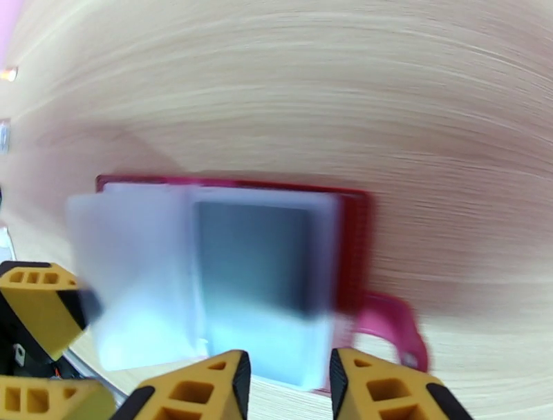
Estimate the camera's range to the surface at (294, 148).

11.3 centimeters.

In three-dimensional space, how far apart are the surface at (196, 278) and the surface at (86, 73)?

17.1 centimeters.

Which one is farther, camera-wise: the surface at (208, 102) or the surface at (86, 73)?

The surface at (86, 73).

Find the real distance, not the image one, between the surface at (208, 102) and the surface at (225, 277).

7.9 centimeters.

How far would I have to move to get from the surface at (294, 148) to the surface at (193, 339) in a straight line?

10.6 centimeters.

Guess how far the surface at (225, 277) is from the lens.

12.2 centimeters.

